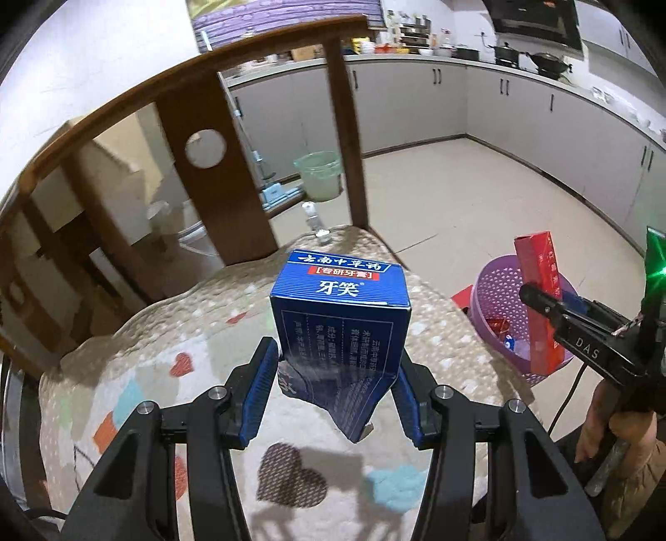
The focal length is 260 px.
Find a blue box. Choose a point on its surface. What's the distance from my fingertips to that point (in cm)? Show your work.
Where the fingertips would meet: pixel (330, 343), depth: about 13.1 cm
Blue box: pixel (339, 329), depth: about 8.3 cm
Forward = object depth - fingertip depth = 8.3 - 13.1 = -4.8 cm
Right of the fingertips: about 0.3 cm
Down from the fingertips: about -1.8 cm
Straight-line distance = sqrt(forward^2 + right^2 + down^2) = sqrt((-4.8)^2 + 0.3^2 + (-1.8)^2) = 5.1 cm
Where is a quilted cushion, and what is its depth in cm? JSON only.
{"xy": [200, 333], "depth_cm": 34.2}
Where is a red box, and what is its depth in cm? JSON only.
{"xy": [538, 262], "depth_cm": 16.6}
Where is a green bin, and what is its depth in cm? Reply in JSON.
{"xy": [319, 175], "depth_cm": 123.8}
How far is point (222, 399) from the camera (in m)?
0.07
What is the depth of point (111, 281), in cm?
108.3
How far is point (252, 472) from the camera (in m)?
0.20
